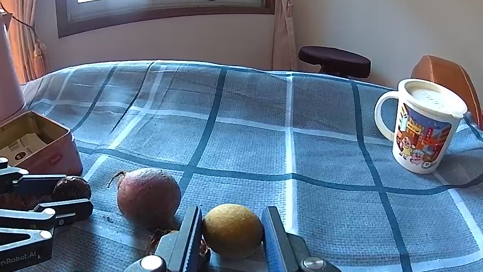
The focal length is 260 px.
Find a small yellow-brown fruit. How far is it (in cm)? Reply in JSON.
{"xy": [233, 231], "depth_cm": 11.1}
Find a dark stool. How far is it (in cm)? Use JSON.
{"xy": [335, 63], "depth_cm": 173.5}
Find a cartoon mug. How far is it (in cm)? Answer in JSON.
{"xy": [424, 127], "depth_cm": 22.6}
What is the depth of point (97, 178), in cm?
24.1
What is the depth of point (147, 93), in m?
0.381
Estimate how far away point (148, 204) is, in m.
0.171
